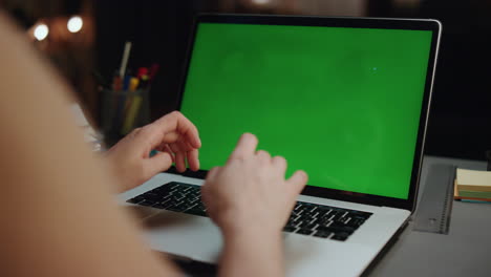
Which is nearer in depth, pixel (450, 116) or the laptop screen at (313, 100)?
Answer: laptop screen at (313, 100)
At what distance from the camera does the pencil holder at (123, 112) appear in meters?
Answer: 1.239
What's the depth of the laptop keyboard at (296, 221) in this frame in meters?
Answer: 0.852
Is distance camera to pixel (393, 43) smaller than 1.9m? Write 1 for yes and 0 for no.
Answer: 1
